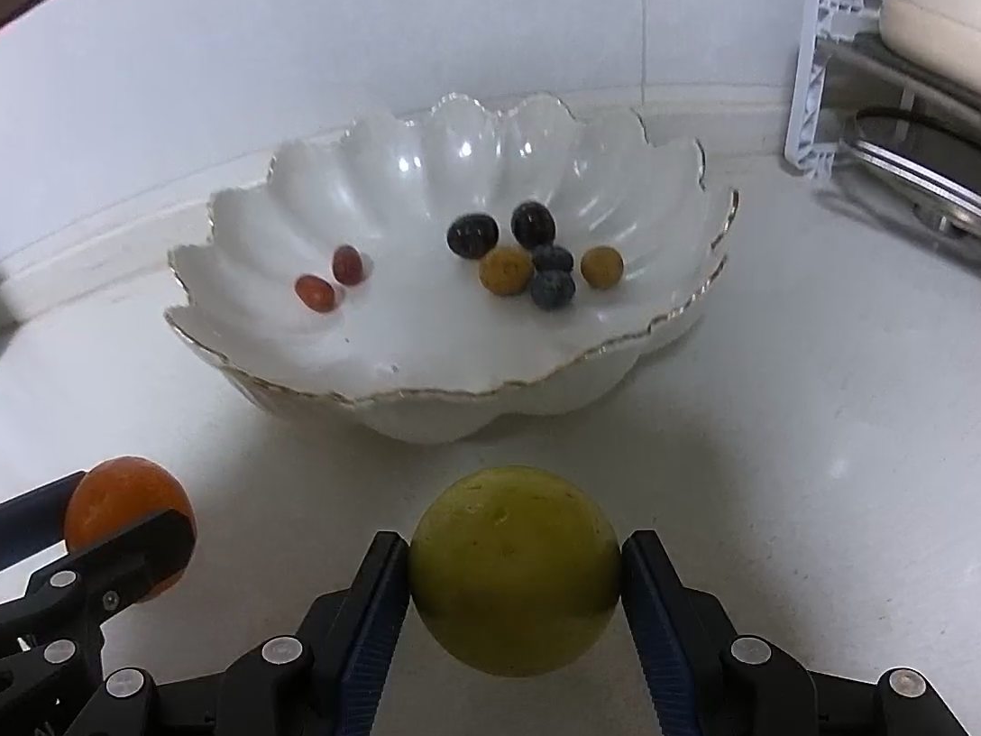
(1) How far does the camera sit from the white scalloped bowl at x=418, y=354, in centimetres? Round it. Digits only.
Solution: 27
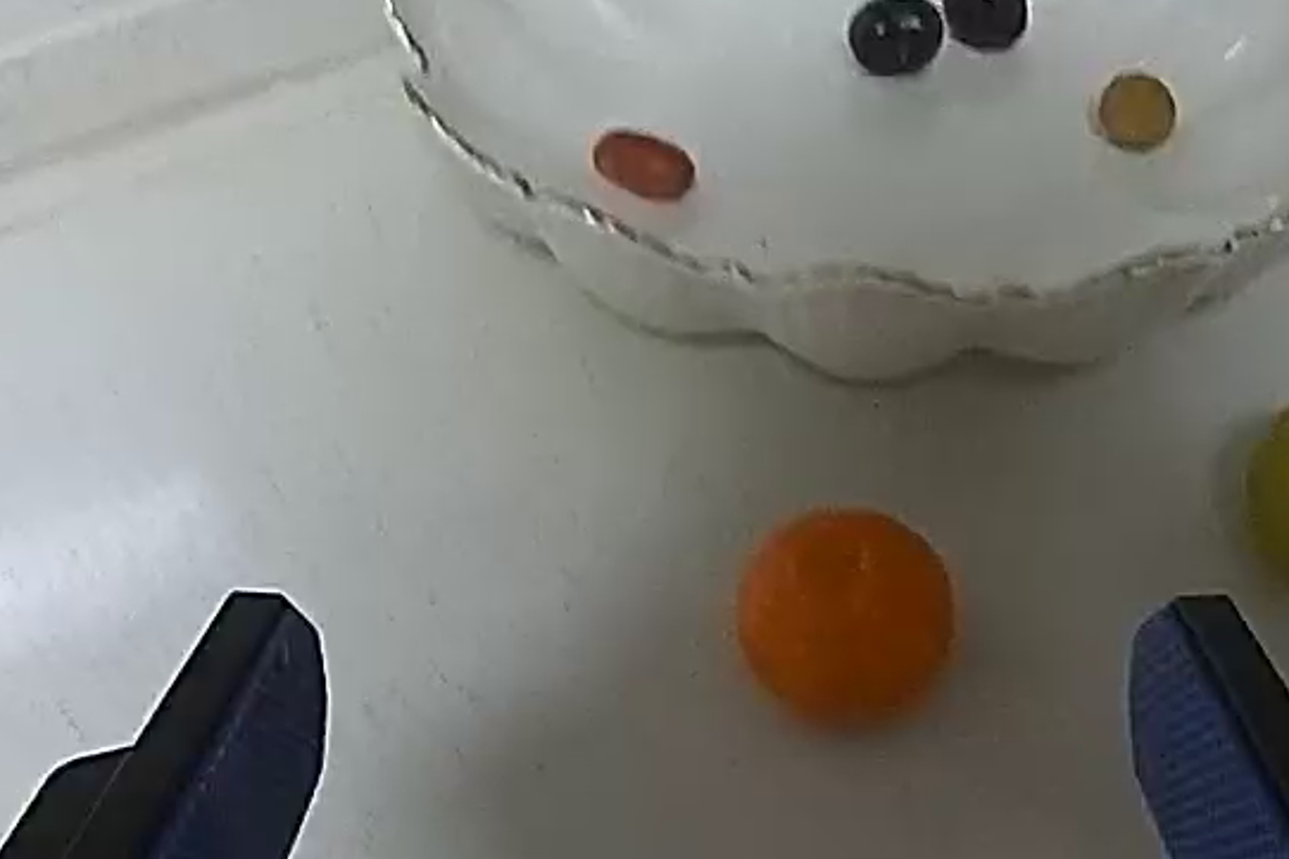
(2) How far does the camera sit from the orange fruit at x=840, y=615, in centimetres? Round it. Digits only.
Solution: 28
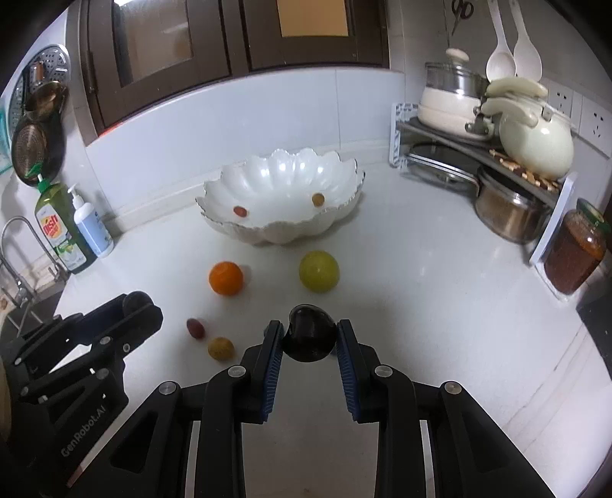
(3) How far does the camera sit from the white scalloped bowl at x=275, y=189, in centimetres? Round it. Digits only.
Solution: 47
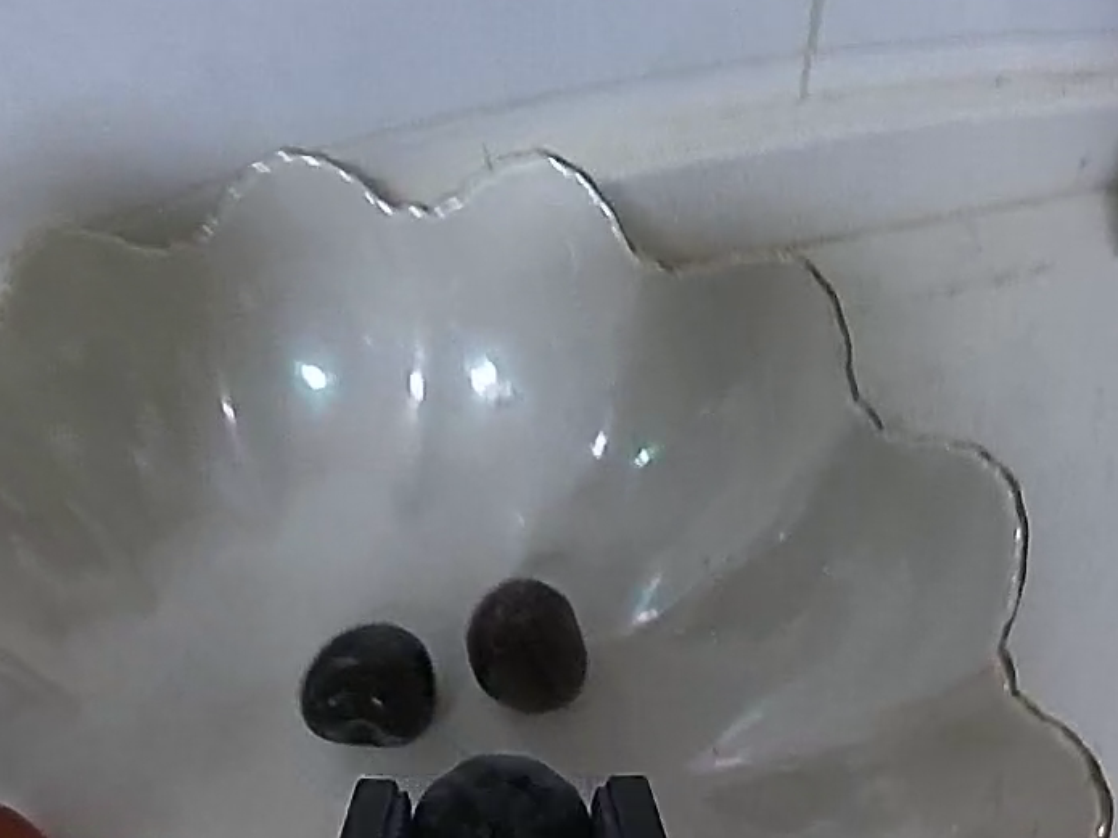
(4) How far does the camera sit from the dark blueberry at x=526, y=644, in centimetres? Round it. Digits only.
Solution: 21
